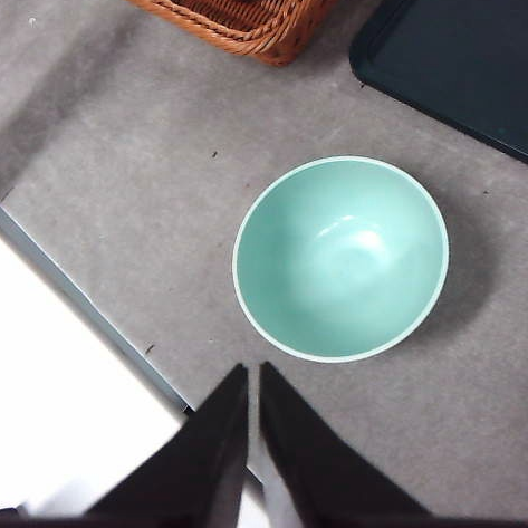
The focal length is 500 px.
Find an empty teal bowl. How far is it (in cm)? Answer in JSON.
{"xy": [342, 259], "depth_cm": 33.3}
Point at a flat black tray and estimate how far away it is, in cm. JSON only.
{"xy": [492, 72], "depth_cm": 33.2}
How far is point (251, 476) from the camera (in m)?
0.315
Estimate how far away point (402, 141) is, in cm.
34.5
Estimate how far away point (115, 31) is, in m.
0.485
